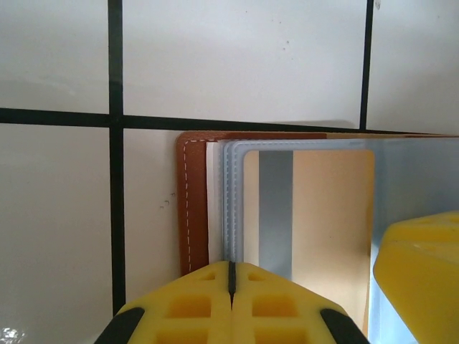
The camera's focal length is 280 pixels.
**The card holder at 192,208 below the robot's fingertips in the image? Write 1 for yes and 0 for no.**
0

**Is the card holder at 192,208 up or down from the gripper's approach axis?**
up

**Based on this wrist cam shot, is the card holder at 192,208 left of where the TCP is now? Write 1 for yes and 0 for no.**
1

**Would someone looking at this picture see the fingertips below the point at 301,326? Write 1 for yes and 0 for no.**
0

